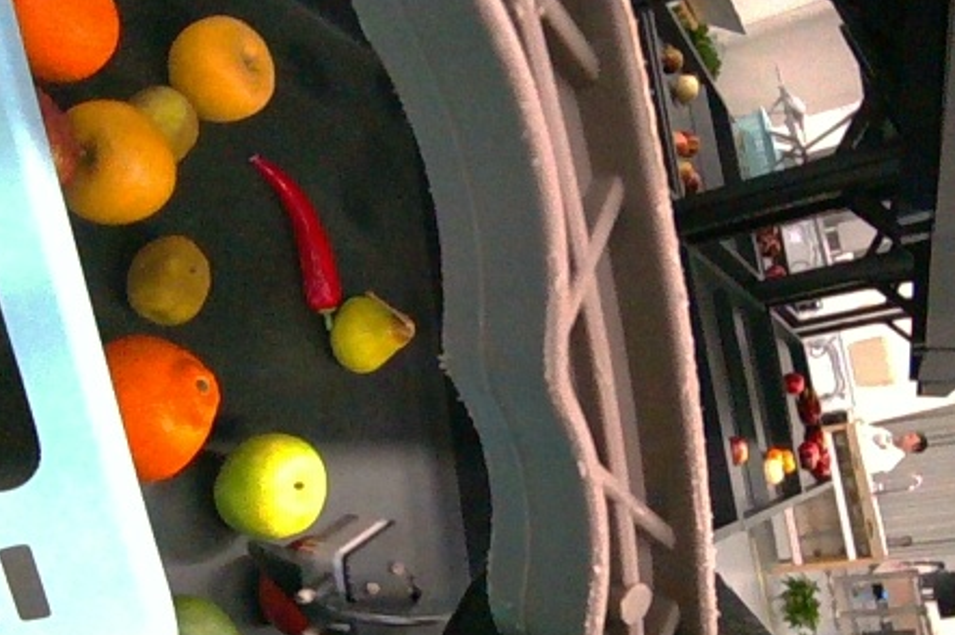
Q1. Suppose the red chilli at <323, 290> gets nudged to the left in the picture; would it end up more centred?
a. no
b. yes
A1. a

Q2. After applying np.flipud to the image, which would appear lower, the red chilli or the orange at <63, 5>?
a. the red chilli
b. the orange
A2. b

Q3. Numbering them 1 and 2 from the right in this photo, which gets number 1, the red chilli or the yellow lemon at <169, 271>?
a. the red chilli
b. the yellow lemon
A3. a

Q4. Treating the picture as a map oriented with south at the top, which is further south: the red chilli or the orange at <63, 5>?
a. the red chilli
b. the orange
A4. b

Q5. Would the yellow lemon have to move leftward in the picture to reach its centre?
a. no
b. yes
A5. a

